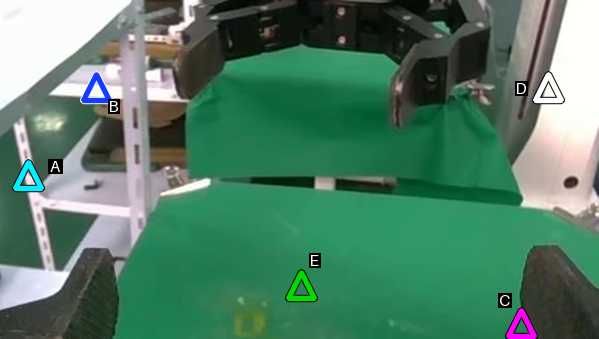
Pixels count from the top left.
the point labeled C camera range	0.69 m
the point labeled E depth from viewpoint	0.72 m
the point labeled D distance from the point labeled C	1.30 m
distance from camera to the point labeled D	1.83 m
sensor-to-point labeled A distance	1.66 m
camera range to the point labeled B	1.52 m
